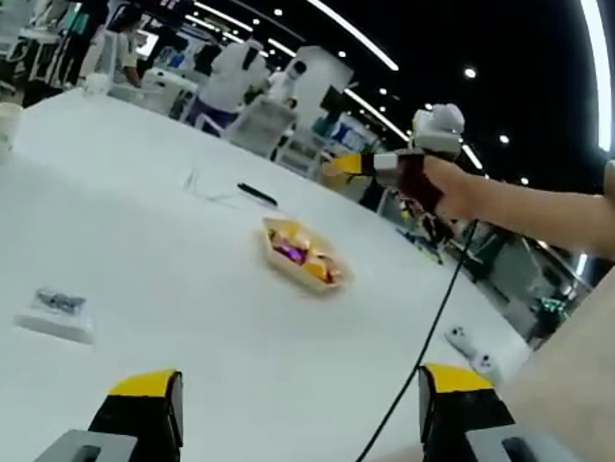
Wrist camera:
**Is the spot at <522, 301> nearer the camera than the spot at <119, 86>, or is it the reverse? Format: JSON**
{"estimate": "spot at <119, 86>"}

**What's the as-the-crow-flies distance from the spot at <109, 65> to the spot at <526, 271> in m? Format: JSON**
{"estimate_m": 6.45}

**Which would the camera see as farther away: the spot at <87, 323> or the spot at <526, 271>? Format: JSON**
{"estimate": "spot at <526, 271>"}

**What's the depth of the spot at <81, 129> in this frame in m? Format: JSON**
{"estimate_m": 0.49}

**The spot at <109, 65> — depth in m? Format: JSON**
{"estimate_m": 1.33}

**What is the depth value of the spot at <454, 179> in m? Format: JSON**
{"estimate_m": 0.33}

